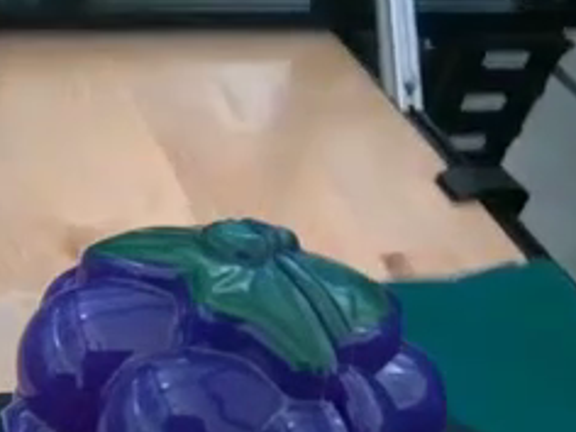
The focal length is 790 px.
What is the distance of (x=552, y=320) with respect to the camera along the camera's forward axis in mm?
406

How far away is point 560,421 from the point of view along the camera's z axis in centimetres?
36.3

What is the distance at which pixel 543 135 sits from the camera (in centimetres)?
238.8

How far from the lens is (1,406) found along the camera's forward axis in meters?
0.096

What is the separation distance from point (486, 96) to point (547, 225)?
1385mm

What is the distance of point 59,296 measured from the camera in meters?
0.085

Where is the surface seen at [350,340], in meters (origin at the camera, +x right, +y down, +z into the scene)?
(0.006, 0.013, 0.084)

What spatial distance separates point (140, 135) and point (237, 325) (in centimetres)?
40.8

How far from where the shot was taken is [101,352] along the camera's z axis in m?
0.078

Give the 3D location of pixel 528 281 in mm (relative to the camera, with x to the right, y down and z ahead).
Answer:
(117, 34, 420)

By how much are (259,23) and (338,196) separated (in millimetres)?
197

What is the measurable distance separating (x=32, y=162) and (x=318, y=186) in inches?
6.53

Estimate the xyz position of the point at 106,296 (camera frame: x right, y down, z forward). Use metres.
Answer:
(-0.020, 0.009, 0.083)

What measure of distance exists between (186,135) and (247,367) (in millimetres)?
418

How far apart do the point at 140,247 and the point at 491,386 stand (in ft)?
1.005

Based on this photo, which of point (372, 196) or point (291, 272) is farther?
point (372, 196)

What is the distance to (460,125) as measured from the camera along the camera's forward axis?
752mm

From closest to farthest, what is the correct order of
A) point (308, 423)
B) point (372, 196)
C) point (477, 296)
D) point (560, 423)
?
1. point (308, 423)
2. point (560, 423)
3. point (477, 296)
4. point (372, 196)

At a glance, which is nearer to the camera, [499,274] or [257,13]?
[499,274]

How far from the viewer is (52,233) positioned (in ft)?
1.275

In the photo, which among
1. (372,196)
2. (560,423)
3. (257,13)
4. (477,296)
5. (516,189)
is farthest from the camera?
(257,13)

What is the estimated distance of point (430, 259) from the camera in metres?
0.452

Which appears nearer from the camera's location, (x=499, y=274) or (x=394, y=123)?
(x=499, y=274)
